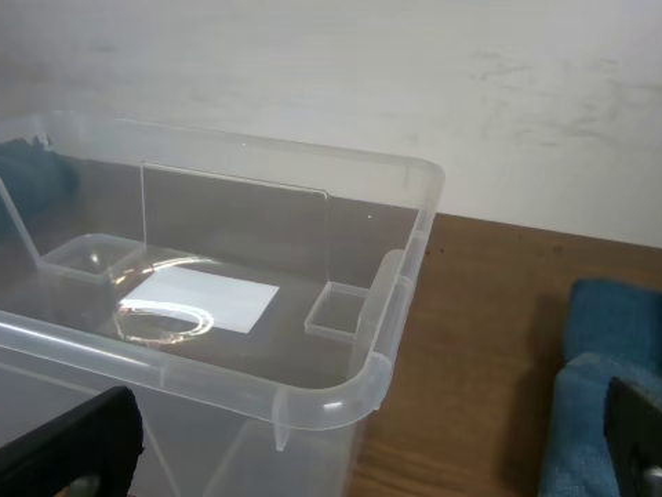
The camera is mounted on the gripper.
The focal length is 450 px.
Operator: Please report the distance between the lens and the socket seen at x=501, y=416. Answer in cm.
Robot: not visible
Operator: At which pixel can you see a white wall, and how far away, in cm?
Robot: x=468, y=97, 54.4 centimetres
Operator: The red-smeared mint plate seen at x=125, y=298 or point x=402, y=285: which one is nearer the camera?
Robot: not in frame
